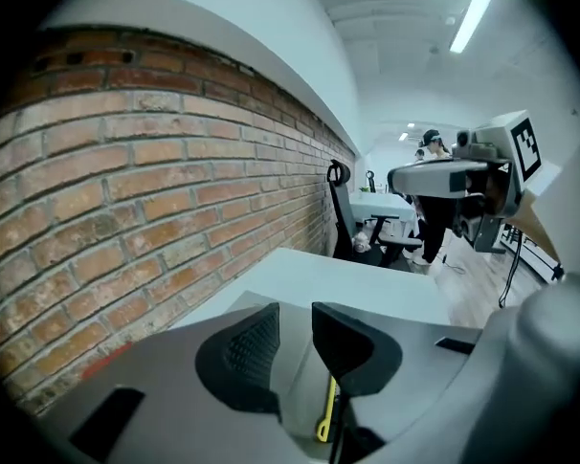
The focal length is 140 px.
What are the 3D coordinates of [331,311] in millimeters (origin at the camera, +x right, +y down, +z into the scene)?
(26, 49, 81)

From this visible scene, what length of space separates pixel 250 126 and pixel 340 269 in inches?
21.77

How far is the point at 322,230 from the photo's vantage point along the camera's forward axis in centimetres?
111.1

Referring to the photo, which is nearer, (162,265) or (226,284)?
(162,265)

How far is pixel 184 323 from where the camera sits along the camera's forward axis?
274 mm

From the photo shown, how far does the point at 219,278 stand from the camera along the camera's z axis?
388mm

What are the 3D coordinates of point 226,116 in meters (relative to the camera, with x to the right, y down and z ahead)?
(-0.179, -0.325, 0.325)

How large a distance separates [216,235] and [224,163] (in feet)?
0.658

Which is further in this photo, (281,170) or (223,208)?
(281,170)

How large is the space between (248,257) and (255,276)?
7.0cm

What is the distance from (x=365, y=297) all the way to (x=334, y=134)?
4.456 ft

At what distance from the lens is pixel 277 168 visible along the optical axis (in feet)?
1.810

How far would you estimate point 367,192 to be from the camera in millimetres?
1567

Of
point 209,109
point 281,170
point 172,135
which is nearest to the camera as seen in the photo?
point 172,135

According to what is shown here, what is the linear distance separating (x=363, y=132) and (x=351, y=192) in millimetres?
1154

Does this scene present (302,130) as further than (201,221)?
Yes

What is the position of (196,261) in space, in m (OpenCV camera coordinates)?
(-0.235, 0.074, 0.324)

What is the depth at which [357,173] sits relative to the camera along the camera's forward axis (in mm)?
2407

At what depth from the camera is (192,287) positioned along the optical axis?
31.7 cm

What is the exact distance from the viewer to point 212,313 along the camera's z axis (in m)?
0.311

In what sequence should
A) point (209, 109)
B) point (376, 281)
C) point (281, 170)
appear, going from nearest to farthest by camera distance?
point (209, 109), point (376, 281), point (281, 170)

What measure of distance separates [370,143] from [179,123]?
297.0cm

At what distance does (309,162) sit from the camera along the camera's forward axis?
2.595ft
